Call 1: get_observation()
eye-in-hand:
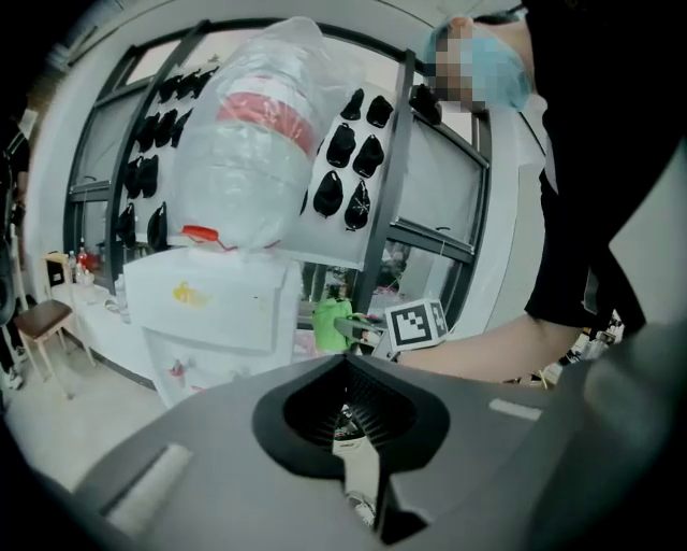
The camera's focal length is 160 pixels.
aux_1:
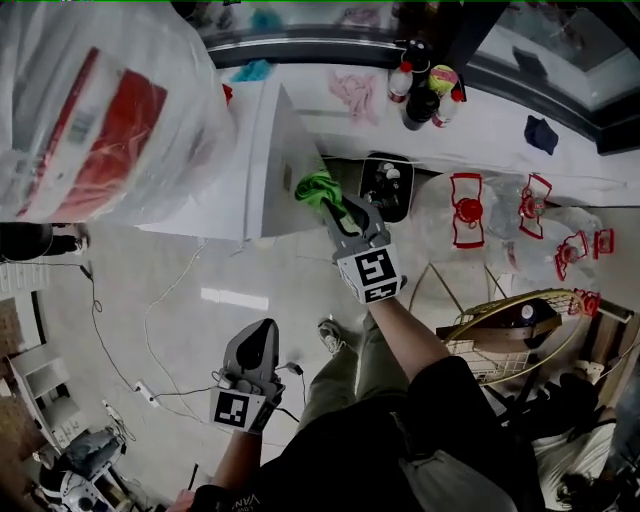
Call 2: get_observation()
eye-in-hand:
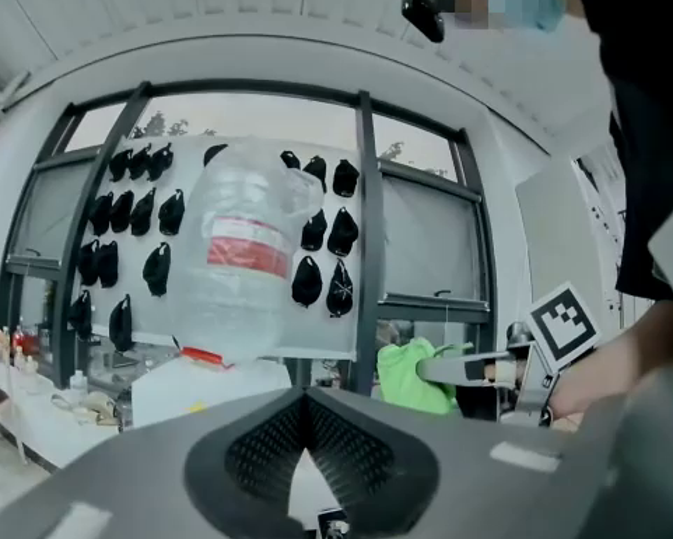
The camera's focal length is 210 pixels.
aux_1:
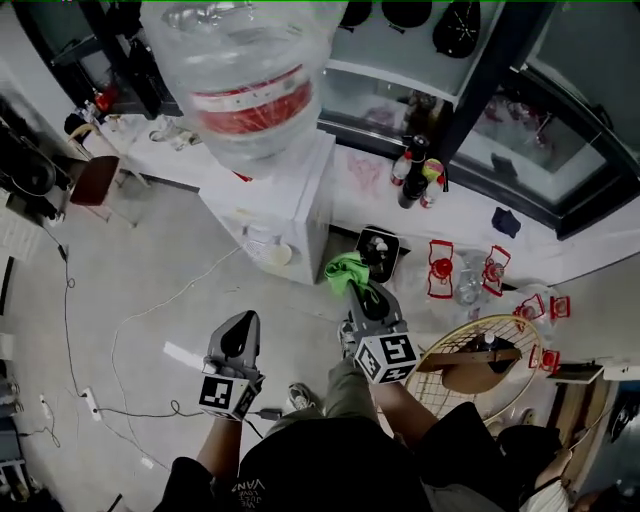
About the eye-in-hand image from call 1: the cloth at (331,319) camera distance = 32.9 centimeters.
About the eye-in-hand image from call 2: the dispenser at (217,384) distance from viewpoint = 30.5 centimeters.
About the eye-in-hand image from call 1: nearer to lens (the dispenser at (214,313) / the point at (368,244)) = The dispenser at (214,313).
